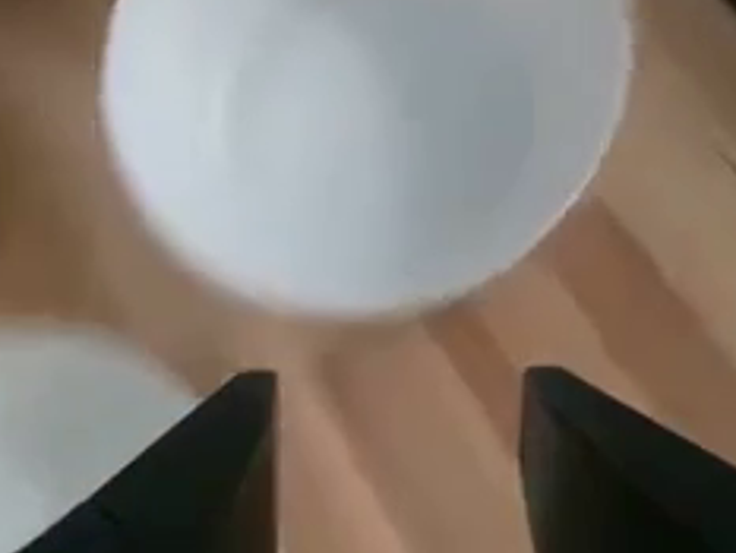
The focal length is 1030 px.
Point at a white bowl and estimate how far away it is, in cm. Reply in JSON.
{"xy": [371, 33], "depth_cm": 37.0}
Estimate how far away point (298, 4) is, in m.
0.375
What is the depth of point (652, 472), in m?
0.079
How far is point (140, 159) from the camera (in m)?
0.327
